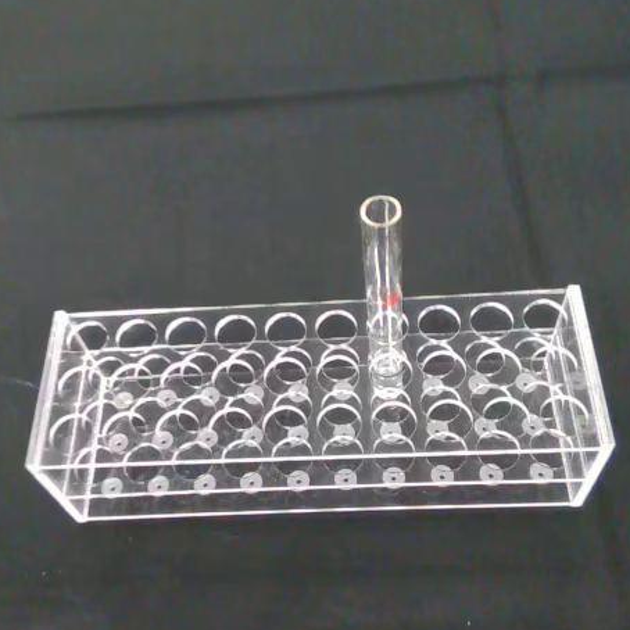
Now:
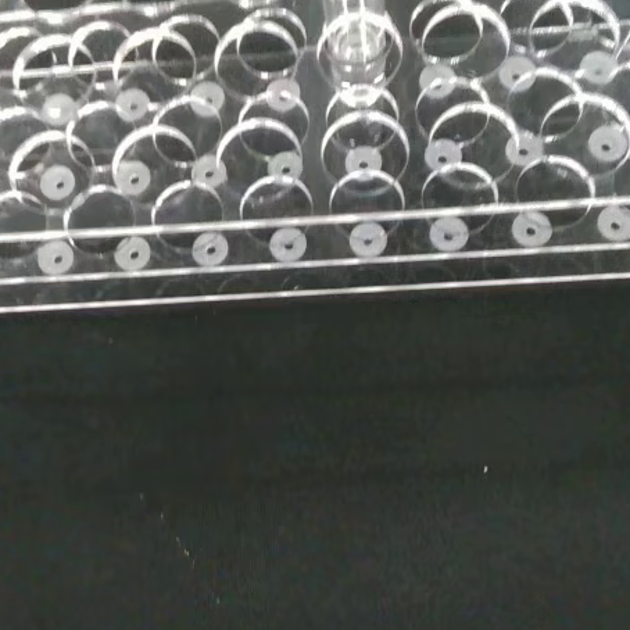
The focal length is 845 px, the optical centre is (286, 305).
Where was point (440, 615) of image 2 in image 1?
out of view
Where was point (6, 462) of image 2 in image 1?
[167, 614]
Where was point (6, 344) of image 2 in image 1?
[169, 539]
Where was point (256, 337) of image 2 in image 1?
[325, 537]
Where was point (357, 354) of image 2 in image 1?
[388, 548]
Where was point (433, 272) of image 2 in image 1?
[434, 498]
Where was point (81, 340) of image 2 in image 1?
[216, 537]
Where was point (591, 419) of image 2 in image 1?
[534, 592]
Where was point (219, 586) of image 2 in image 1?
out of view
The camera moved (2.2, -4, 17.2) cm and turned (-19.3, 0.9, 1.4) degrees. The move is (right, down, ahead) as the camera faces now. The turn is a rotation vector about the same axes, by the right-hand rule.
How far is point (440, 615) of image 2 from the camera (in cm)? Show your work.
Match in image 1: out of view, so can't triangulate
Depth by eye ≈ 22.9 cm
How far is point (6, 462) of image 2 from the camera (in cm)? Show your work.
Match in image 1: (167, 614)
Lens distortion: small
Without the rotation = (167, 614) rotated by (19.3, -0.9, -1.4) degrees = (165, 320)
Disparity in x = 165 − 6 = 159 px
Pixels from centre = 165 − 286 = -121 px
Depth = (focal length × move right − pixels from centre × move ahead) / disparity = (845 × 2.2 − (-121) × 17.2) / 159 = (1859 − (-2081.2)) / 159 = 3940.2 / 159 = 24.8 cm
